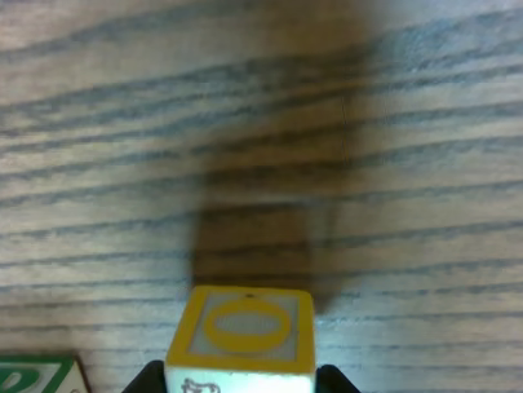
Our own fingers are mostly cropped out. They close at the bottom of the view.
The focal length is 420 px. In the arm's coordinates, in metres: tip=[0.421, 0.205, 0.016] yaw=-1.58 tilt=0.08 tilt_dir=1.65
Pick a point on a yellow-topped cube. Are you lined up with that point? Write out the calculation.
Yellow-topped cube: pixel (238, 339)
Where the gripper would land: (253, 384)
Offset right in the image ≈ -0.003 m
Offset up in the image ≈ 0.015 m
Image right, in the arm's axes = (cos(yaw), sin(yaw)) = (cos(-1.58), sin(-1.58)) = (-0.009, -1.000)
Image up, in the arm's axes = (-sin(yaw), cos(yaw)) = (1.000, -0.009)
Move = offset right * image right + offset up * image up = -0.003 * (-0.009, -1.000) + 0.015 * (1.000, -0.009) = (0.015, 0.003) m
Target = tip + move = (0.421, 0.205) + (0.015, 0.003) = (0.436, 0.208) m
Distance to move = sqrt(0.015^2 + 0.003^2) = 0.015 m
Lined up (within 0.02 m)? 0.015 < 0.02, so yes
